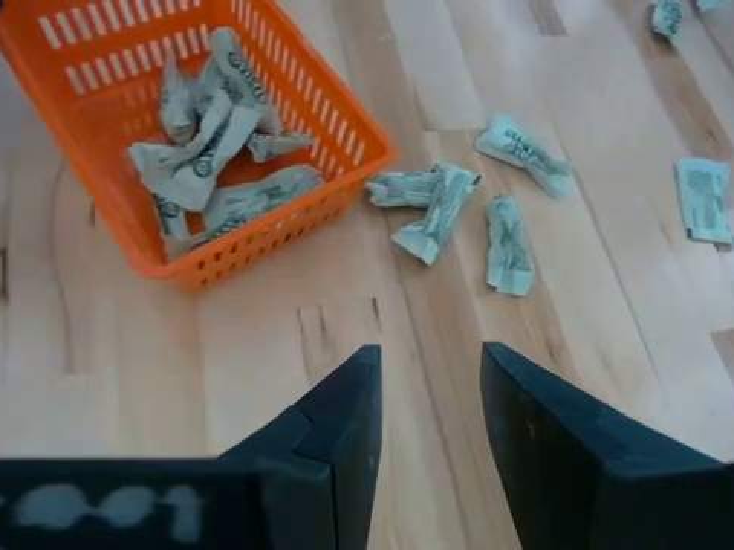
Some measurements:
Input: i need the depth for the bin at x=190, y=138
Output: 25.6 cm.
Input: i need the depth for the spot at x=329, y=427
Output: 6.8 cm.
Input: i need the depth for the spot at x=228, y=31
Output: 26.1 cm.
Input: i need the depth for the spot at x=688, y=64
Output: 35.6 cm.
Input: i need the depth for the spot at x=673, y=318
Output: 26.2 cm.
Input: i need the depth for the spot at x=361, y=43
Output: 31.6 cm.
